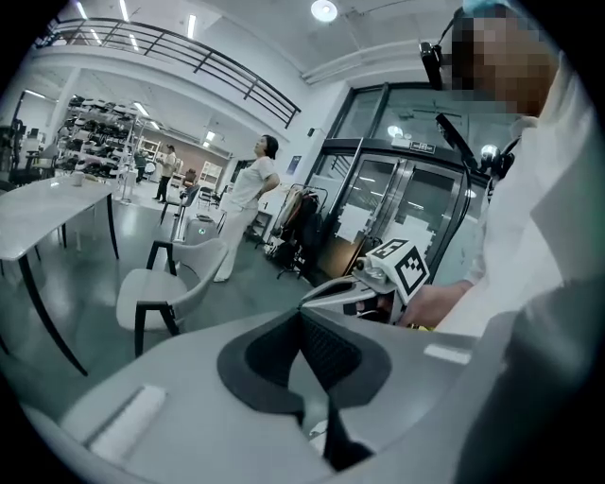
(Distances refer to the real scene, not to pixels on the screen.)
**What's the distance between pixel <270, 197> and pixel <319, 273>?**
1.84 m

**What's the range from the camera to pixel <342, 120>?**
2.29 m

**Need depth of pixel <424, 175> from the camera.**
1.40 m

